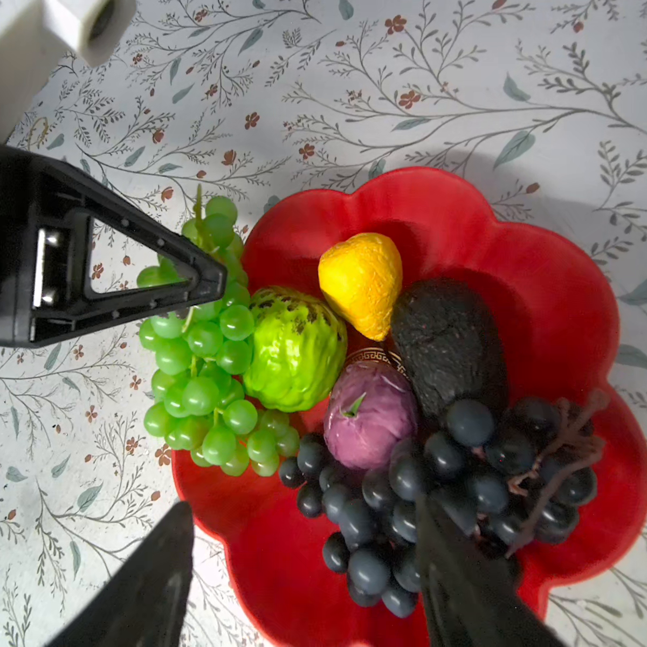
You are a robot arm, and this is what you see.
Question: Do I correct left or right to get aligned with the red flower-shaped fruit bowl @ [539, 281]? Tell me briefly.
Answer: Right, that's it.

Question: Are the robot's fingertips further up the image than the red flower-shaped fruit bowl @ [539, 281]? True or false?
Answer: False.

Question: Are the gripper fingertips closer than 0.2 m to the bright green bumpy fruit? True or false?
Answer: true

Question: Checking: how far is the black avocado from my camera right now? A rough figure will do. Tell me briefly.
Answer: Somewhere near 0.19 m.

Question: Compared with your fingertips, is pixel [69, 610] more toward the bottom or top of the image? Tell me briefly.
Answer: Pixel [69, 610] is nearer the bottom of the image than the fingertips.

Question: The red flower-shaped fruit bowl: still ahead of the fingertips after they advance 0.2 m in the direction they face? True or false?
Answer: false

